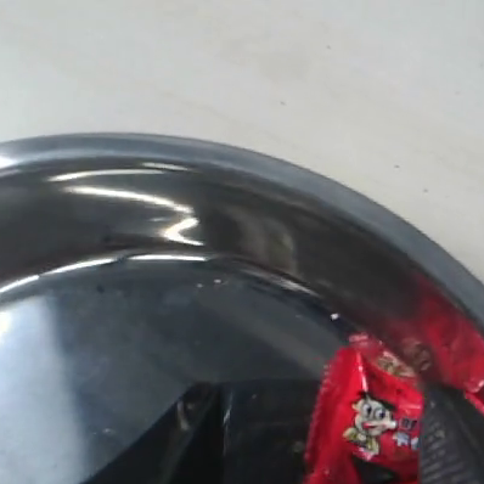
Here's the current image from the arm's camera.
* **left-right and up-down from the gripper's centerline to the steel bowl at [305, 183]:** 0.4 centimeters to the left, 4.2 centimeters up
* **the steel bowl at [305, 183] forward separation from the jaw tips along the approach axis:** 3.6 centimeters
